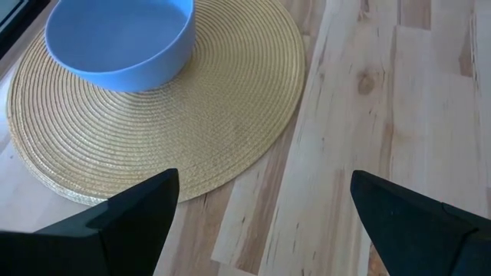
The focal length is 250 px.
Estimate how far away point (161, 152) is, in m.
0.267
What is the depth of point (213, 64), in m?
0.313
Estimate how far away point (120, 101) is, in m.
0.297
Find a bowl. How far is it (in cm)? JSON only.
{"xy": [120, 41], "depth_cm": 30.6}
